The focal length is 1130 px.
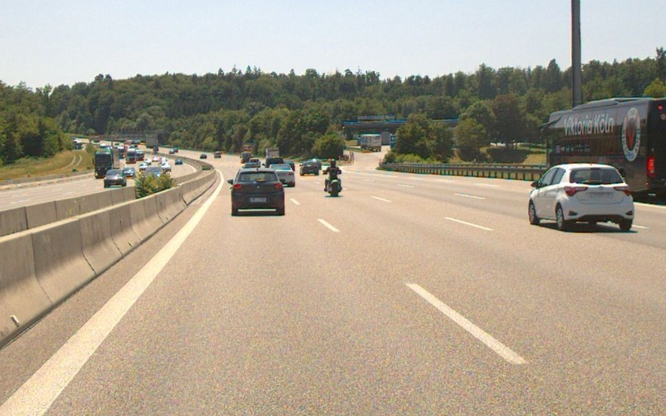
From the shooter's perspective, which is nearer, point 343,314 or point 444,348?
point 444,348

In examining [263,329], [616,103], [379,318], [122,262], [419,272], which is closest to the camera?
[263,329]

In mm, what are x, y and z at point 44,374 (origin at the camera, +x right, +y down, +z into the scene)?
(-2273, 1250, 8897)

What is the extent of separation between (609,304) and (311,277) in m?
4.84

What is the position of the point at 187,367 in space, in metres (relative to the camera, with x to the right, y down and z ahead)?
(-1.20, 1.25, 9.29)

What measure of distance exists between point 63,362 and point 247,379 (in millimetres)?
1783

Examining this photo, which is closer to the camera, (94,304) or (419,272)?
(94,304)

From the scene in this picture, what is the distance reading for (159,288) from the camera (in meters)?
15.6

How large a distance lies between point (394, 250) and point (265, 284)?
6527mm

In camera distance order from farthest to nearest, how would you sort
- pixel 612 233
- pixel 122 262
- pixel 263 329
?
pixel 612 233 > pixel 122 262 > pixel 263 329

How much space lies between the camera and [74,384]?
8.44 m

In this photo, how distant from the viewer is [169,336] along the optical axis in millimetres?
10974

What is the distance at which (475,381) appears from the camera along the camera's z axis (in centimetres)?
860

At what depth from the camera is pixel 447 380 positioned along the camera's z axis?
8.76 metres

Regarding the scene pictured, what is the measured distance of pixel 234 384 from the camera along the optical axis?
859 cm

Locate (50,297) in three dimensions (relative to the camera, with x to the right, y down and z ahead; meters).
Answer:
(-3.08, 0.93, 12.32)

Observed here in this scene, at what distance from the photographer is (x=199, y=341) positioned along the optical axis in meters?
10.7

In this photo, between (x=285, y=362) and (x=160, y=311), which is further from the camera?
(x=160, y=311)

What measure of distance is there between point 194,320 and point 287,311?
4.15ft

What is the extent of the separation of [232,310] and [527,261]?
827cm

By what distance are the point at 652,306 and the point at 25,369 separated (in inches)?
299

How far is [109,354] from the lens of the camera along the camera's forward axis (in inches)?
389

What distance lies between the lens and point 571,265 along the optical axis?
19.0 meters
